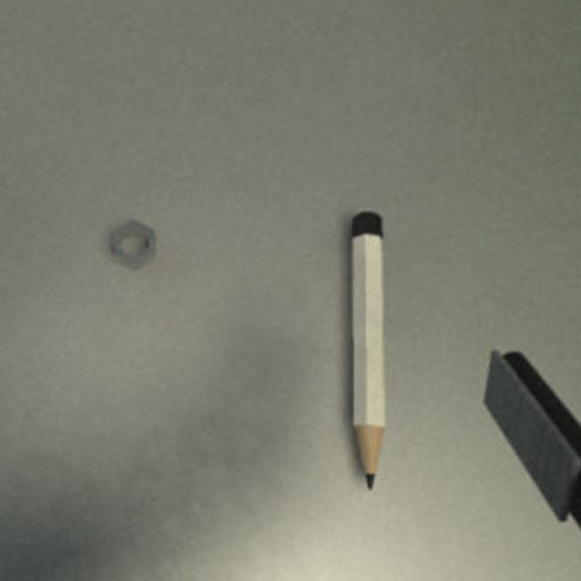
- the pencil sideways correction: right by 5 cm
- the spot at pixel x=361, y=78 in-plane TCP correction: right by 6 cm and up by 3 cm
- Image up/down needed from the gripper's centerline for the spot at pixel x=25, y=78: up
